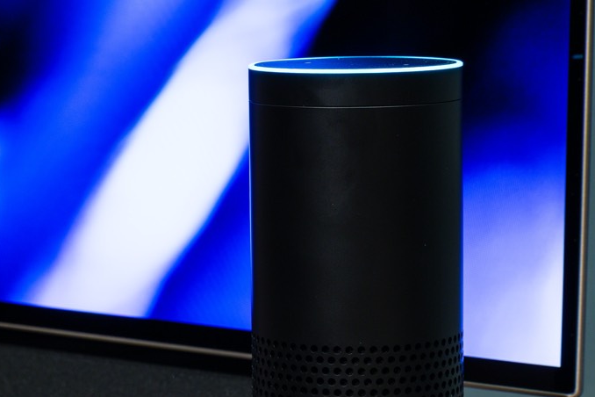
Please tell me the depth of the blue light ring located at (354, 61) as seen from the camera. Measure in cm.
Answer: 83.0 centimetres
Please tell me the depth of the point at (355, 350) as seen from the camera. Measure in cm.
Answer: 79.1 centimetres
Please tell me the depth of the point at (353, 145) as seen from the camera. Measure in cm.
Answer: 77.7 centimetres
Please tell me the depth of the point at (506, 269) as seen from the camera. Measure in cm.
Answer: 93.9 centimetres
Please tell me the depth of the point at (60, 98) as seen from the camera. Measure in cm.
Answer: 106.7 centimetres
